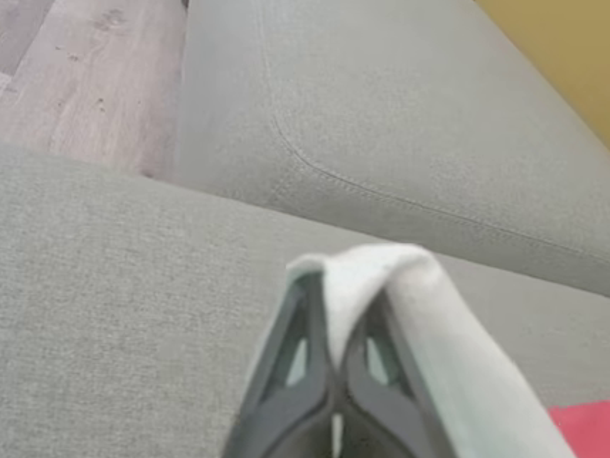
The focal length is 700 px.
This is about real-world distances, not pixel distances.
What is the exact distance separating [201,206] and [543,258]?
0.380m

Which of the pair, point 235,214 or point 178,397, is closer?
point 178,397

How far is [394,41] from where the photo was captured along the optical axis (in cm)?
85.4

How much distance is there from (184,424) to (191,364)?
3.1 cm

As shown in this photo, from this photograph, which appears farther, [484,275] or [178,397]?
[484,275]

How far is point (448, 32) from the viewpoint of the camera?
3.375ft

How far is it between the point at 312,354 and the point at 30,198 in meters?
0.303

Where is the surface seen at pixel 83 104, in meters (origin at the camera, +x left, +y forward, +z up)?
(0.369, 1.174, 0.208)

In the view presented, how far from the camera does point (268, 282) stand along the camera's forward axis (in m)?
0.363

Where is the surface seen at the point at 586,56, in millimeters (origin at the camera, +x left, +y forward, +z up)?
(-476, 1160, 293)

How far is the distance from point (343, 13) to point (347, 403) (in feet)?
2.804

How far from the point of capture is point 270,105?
66.4cm

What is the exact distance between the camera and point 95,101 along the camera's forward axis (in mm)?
1198

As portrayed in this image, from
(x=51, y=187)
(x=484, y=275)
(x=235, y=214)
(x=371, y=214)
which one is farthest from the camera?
(x=371, y=214)

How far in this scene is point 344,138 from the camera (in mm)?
629

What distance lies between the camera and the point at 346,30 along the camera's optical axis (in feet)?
2.727

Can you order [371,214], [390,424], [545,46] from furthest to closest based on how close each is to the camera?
[545,46] → [371,214] → [390,424]

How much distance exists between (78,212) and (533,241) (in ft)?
1.462

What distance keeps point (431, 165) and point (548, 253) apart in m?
0.143

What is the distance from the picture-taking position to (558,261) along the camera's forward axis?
26.15 inches

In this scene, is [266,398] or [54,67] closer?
[266,398]

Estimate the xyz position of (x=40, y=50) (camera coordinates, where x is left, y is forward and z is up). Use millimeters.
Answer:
(473, 1263, 320)

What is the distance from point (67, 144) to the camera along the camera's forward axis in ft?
3.505
